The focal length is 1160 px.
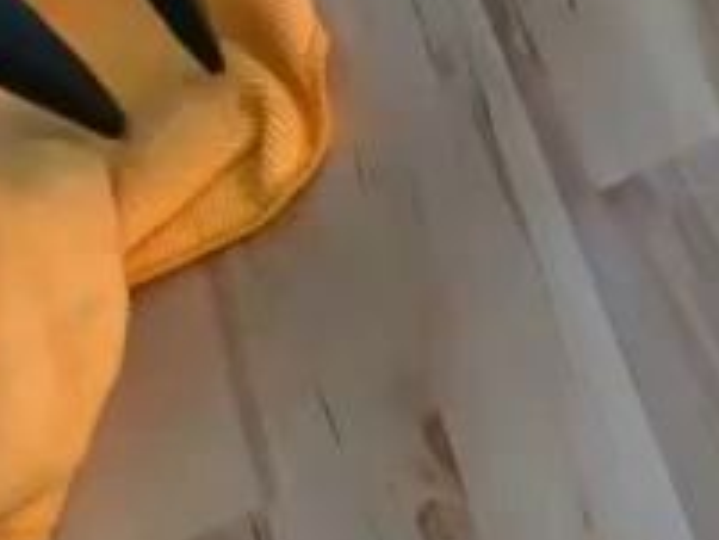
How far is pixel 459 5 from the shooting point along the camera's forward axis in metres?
0.326

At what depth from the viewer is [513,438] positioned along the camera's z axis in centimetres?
26.1

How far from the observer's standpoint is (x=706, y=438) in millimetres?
241

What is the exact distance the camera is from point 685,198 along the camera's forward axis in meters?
0.270

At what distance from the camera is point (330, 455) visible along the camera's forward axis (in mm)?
280

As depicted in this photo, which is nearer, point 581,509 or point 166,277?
point 581,509

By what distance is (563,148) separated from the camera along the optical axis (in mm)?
291

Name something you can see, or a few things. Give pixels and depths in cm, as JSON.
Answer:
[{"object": "table", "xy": [241, 484], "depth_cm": 28.7}]

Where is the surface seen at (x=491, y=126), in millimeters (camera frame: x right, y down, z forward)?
(35, -36, 303)

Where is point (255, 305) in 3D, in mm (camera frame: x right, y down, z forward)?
(-25, 10, 310)

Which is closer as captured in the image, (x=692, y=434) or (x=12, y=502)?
(x=692, y=434)

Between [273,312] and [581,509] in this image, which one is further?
[273,312]

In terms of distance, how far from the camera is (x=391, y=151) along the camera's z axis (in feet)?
1.027

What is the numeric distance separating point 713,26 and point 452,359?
105 millimetres

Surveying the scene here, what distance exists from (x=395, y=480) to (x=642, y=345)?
0.214 feet

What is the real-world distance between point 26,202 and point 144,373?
0.051 m

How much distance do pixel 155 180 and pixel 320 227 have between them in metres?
0.047

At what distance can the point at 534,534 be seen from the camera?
24.8 centimetres
